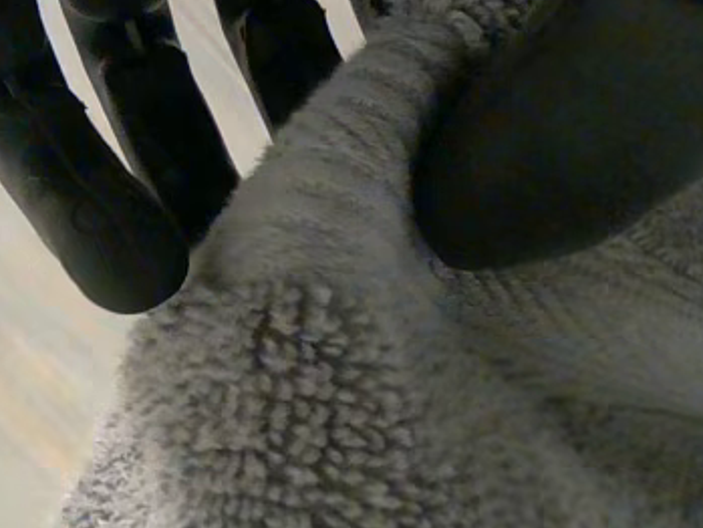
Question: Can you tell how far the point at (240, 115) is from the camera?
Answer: 24.4 inches

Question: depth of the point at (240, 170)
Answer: 24.4 inches

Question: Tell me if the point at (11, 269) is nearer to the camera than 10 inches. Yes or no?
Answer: No

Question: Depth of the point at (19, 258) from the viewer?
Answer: 21.9 inches

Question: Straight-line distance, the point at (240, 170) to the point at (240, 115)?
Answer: 1.6 inches

